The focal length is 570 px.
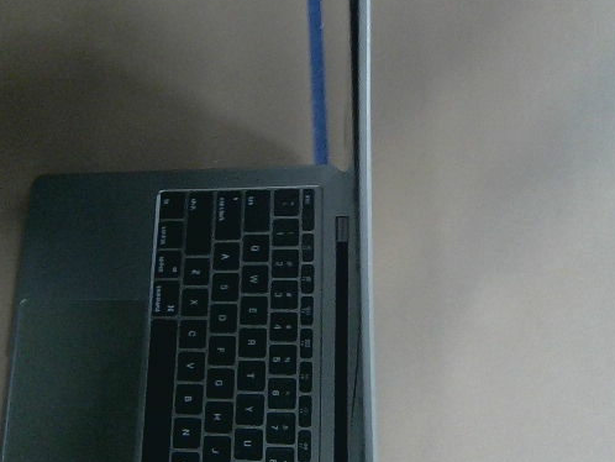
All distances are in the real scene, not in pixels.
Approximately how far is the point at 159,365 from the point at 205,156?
0.14 metres

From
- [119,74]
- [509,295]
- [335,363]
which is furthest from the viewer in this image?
[119,74]

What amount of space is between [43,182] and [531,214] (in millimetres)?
326

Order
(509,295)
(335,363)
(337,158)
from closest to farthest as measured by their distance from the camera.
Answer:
(335,363), (509,295), (337,158)

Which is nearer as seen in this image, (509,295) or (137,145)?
(509,295)

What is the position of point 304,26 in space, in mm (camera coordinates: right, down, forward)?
(-2, -145, 408)

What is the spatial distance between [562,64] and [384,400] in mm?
254

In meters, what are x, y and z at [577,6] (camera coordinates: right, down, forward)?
(0.188, -0.156, 0.394)

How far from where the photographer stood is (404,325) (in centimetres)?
35.7

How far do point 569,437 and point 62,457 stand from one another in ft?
1.00

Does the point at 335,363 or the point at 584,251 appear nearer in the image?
the point at 335,363

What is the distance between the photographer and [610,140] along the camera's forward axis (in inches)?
14.62

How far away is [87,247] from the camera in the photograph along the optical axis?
384 millimetres

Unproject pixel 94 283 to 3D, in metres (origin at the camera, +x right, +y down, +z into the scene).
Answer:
(-0.138, 0.034, 0.378)

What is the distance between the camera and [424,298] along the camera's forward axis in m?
0.36

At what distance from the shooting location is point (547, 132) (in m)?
0.38

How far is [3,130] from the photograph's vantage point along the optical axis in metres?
0.41

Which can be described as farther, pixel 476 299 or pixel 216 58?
pixel 216 58

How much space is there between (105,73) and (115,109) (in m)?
0.03

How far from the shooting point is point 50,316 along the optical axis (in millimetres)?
376

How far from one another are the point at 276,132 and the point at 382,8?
11.9 cm

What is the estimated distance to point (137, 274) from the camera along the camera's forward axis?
1.231 feet

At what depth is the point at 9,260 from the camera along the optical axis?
15.35 inches
